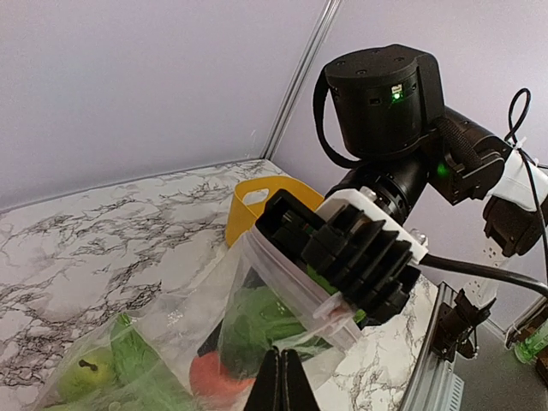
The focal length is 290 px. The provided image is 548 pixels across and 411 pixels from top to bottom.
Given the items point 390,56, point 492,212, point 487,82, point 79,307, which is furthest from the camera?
point 487,82

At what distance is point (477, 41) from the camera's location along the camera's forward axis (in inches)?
21.50

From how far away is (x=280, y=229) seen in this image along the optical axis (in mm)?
155

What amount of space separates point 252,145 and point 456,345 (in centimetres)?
83.1

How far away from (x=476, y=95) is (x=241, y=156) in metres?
0.73

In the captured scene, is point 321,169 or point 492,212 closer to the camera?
point 492,212

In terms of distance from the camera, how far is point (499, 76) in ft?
1.76

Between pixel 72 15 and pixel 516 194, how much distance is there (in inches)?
27.26

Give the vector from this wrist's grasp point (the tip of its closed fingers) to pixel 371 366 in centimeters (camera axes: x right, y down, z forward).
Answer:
(15.9, 21.7, 34.6)

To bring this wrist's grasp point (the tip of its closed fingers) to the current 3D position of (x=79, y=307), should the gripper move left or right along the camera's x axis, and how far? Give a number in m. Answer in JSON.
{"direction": "left", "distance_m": 0.284}

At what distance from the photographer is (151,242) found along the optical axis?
0.49 meters

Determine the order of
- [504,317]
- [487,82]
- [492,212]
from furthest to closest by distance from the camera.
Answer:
[504,317] > [487,82] > [492,212]

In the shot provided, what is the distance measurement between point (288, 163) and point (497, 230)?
0.74 meters

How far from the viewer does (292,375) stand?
0.07 m

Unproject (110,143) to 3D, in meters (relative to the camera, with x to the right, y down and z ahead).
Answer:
(-0.360, -0.144, 0.532)

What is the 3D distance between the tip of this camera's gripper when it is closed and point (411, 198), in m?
0.15

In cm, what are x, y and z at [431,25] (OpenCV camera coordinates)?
(42.0, -51.2, 60.6)

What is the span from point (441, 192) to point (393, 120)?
85mm

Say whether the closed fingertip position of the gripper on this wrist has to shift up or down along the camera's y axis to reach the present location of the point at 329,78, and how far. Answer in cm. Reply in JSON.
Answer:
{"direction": "up", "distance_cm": 13.2}

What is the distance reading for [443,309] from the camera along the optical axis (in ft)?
2.10

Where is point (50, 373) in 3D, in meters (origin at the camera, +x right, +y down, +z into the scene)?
(-0.279, 0.197, 0.236)

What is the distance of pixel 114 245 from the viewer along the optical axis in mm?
444

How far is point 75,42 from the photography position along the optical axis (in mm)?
350

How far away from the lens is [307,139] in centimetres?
94.0

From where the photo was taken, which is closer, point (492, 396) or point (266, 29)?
point (492, 396)

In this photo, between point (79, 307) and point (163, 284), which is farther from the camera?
point (163, 284)

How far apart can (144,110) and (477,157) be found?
0.60 m
